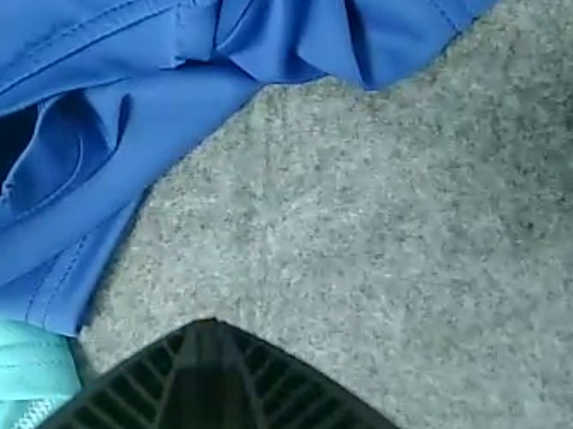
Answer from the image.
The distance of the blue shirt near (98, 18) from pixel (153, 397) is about 16.7cm.
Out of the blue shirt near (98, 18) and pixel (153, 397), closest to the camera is pixel (153, 397).
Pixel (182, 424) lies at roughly 11.7cm from the camera.
